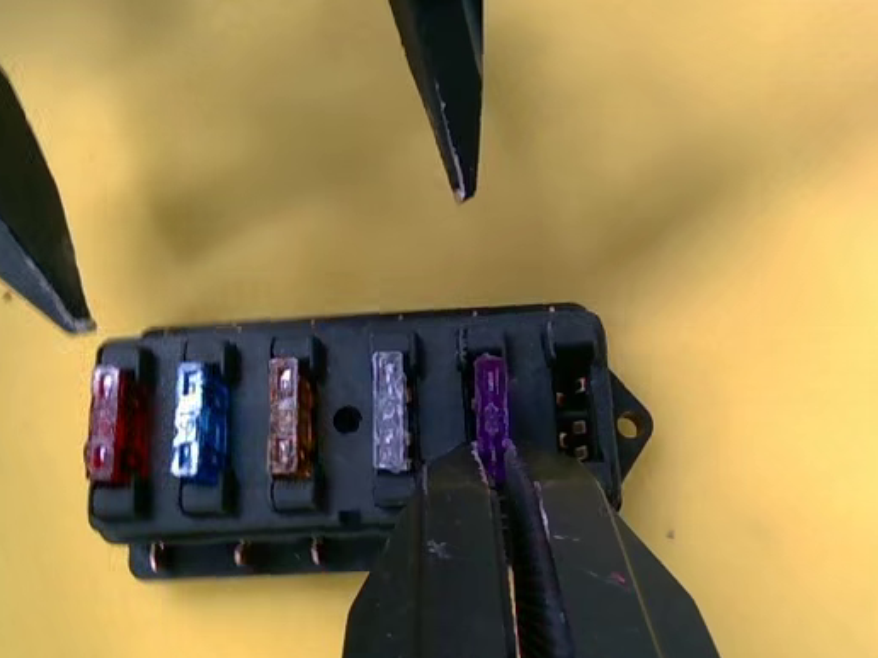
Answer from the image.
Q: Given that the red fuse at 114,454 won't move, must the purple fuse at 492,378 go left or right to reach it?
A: left
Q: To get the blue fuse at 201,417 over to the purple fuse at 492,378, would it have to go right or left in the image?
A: right
